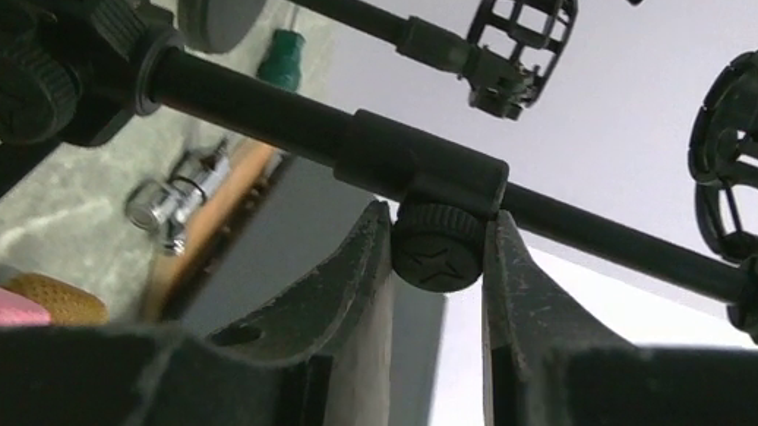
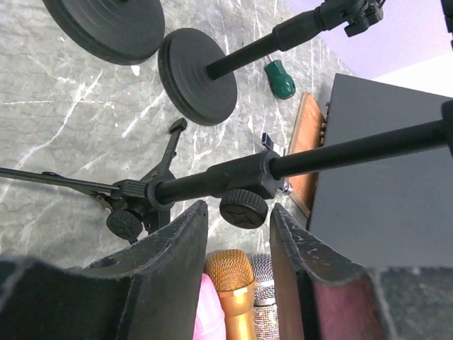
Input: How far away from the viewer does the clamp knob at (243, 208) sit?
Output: That's 13.2 centimeters.
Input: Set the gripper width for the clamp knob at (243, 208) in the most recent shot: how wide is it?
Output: Maybe 2.1 centimeters.
